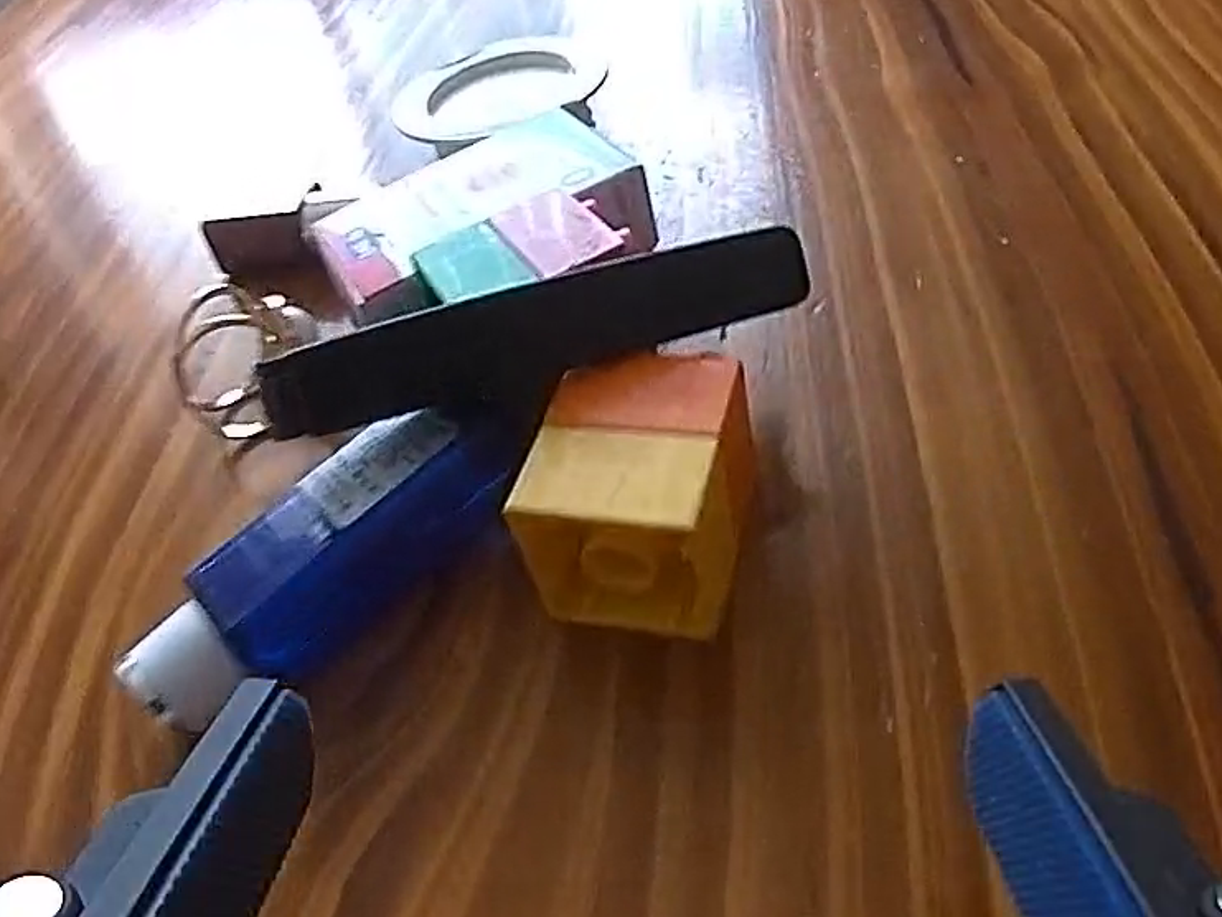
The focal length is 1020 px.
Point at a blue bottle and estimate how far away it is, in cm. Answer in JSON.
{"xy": [404, 498], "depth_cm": 18.4}
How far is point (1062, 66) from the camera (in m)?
0.30
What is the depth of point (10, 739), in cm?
18.0
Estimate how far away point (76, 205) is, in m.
0.36
